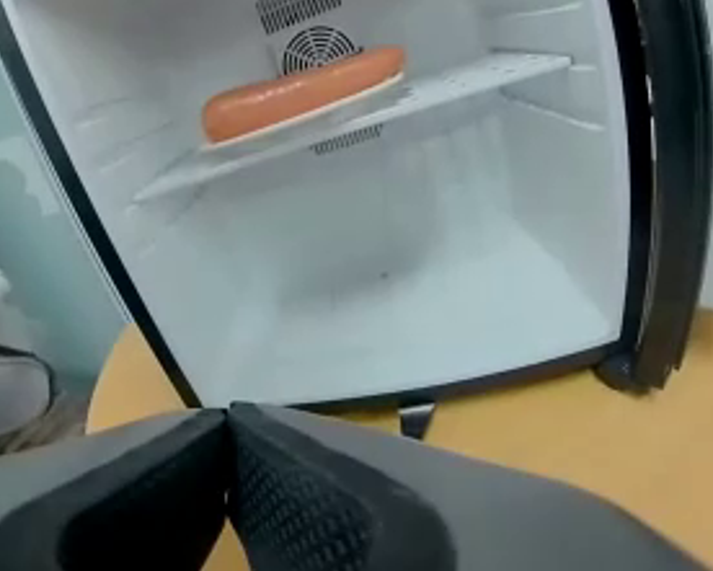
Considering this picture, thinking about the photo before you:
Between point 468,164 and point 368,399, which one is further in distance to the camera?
point 468,164

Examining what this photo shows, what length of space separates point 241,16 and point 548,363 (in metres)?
0.453

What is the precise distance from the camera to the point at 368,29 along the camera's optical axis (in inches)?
14.47

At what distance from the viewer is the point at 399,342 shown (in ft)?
1.266

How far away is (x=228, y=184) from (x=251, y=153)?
191 mm

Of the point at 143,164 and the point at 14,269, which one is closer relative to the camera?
the point at 143,164

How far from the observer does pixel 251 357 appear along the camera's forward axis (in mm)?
407

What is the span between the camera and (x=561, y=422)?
33.4cm

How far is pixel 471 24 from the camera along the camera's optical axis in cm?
36.6

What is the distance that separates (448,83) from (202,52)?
278 mm

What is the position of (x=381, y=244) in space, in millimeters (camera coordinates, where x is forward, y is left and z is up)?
(492, -31, 50)

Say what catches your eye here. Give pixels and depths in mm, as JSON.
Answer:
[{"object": "plate", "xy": [313, 117], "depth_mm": 273}]

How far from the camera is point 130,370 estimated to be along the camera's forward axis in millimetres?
519

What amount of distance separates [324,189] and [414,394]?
0.248m

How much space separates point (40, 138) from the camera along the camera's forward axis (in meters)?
0.217

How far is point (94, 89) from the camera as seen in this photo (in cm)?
24.9

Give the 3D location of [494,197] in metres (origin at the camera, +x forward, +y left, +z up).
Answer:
(0.468, -0.167, 0.099)

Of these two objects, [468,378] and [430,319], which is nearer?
[468,378]
